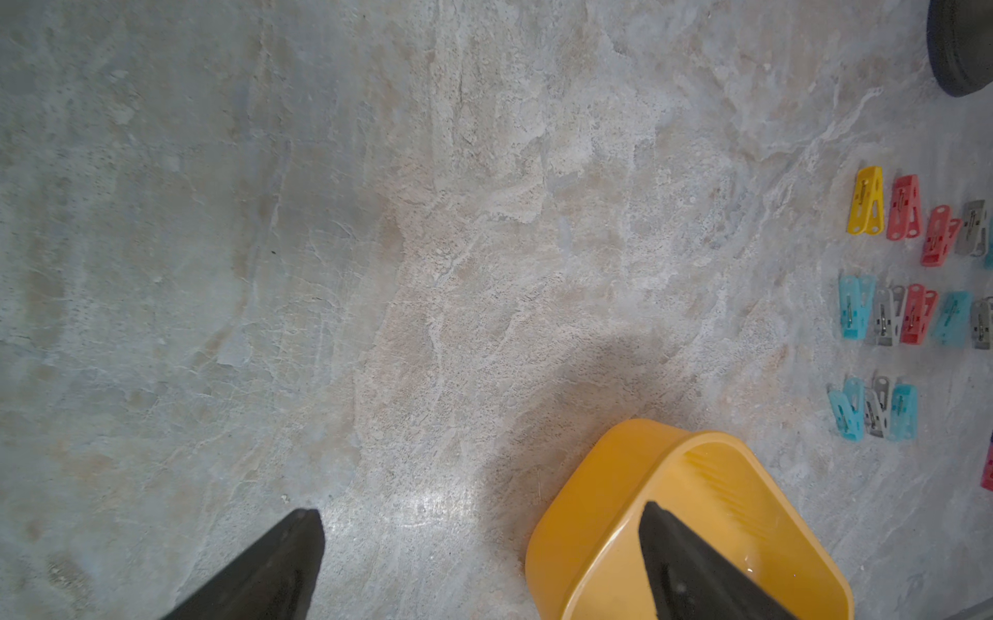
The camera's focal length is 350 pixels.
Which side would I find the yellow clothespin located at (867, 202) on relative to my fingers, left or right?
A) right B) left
A
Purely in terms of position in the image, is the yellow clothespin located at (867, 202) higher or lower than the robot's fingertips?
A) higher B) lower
A
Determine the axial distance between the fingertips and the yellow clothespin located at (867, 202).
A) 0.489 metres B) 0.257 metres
B
